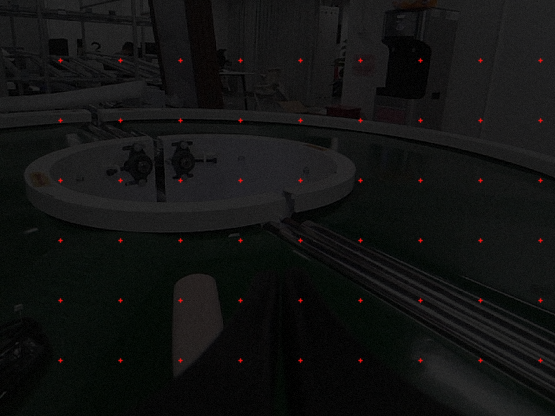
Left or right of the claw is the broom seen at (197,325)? left
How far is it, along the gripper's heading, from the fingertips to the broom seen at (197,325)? about 16.9 cm
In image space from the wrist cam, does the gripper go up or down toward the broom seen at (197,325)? down
